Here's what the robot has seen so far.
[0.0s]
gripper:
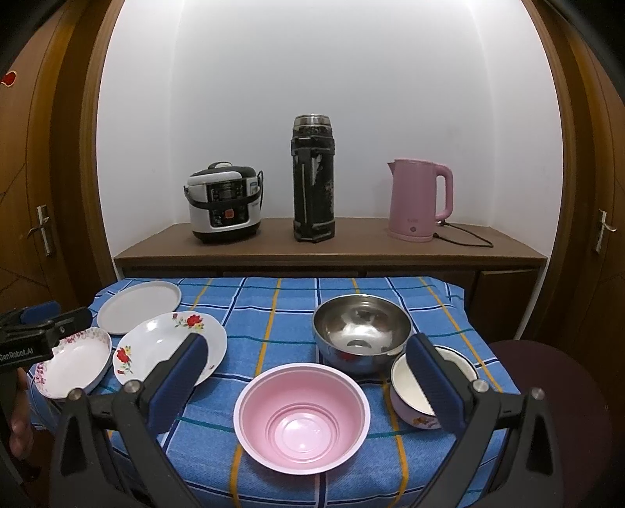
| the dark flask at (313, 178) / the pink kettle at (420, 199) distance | 30.0 centimetres |
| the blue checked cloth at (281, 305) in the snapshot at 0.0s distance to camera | 42.9 centimetres |
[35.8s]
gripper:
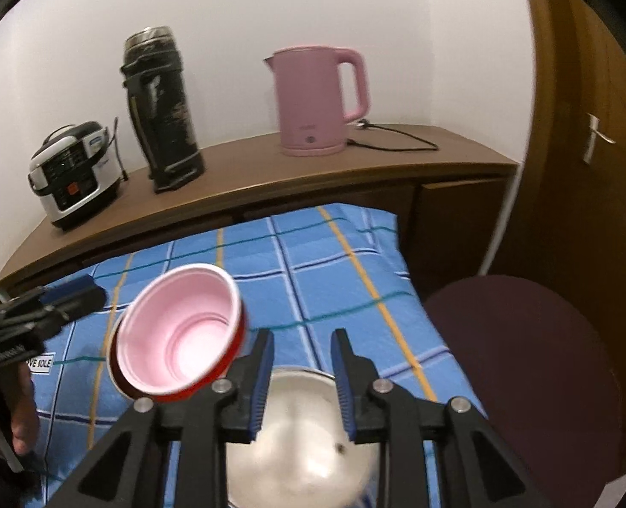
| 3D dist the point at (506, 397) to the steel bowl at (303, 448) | 32.1 centimetres |
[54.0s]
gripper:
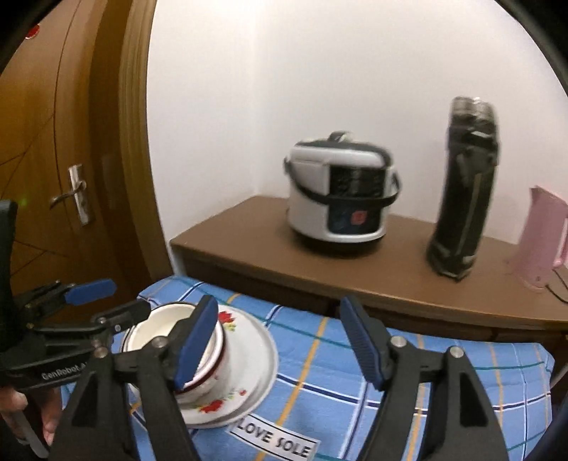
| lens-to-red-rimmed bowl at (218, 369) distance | 16.9 centimetres |
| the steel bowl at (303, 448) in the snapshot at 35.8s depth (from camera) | 15.1 centimetres |
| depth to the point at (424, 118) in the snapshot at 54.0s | 44.0 centimetres |
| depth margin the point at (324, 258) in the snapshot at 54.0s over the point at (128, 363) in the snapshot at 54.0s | 33.1 centimetres |
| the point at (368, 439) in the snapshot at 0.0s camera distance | 19.0 centimetres |
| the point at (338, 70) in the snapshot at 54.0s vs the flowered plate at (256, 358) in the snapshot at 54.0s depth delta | 25.4 centimetres |
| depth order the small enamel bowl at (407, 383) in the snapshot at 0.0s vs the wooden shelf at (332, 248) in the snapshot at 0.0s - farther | the wooden shelf |
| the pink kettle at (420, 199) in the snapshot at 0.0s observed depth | 58.7 centimetres |
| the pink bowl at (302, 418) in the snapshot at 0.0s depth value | 21.6 centimetres |
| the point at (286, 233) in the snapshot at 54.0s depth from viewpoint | 48.8 centimetres |
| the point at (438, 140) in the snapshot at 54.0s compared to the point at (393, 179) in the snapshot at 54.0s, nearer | the point at (393, 179) in the snapshot at 54.0s |
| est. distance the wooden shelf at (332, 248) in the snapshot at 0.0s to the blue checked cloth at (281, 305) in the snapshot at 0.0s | 21.4 centimetres |
